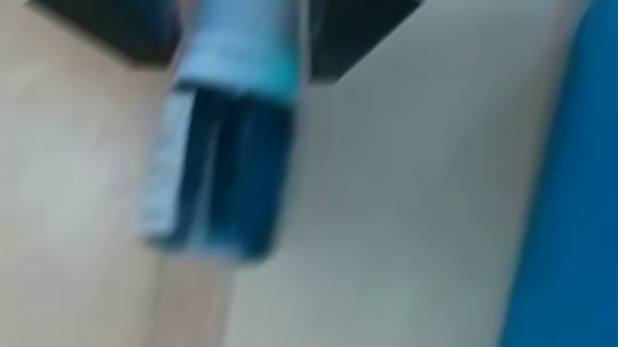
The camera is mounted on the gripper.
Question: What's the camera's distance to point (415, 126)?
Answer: About 116 mm.

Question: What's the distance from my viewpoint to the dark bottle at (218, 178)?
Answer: About 99 mm.

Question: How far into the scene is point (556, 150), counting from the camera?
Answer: About 111 mm.

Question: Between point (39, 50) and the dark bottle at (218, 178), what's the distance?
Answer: About 39 mm.

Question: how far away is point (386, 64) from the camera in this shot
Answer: About 115 mm.

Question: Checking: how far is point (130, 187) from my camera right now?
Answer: About 114 mm.

